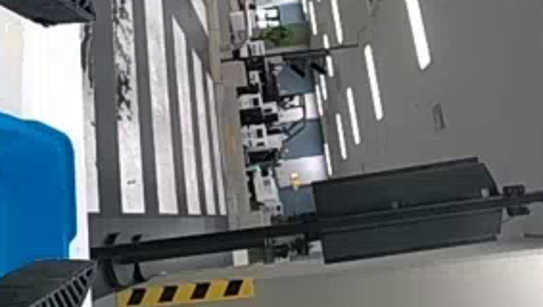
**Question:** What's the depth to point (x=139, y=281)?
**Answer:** 272.2 cm

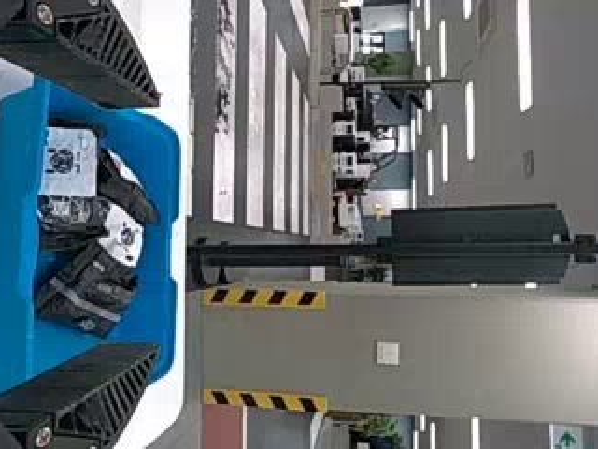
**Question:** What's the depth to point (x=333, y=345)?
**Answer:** 244.1 cm

